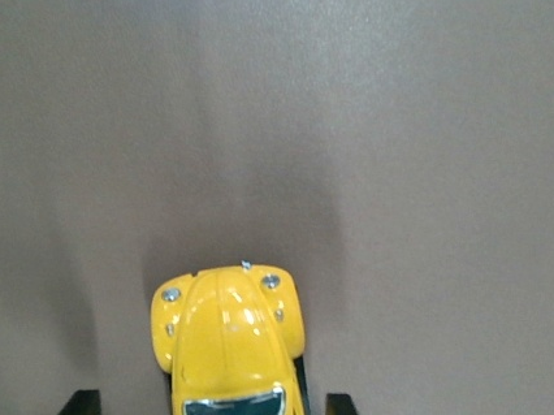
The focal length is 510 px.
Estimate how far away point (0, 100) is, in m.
0.163
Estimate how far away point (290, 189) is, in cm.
16.9
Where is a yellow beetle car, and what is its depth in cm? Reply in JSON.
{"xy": [228, 331], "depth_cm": 14.4}
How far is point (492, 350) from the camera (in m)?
0.176
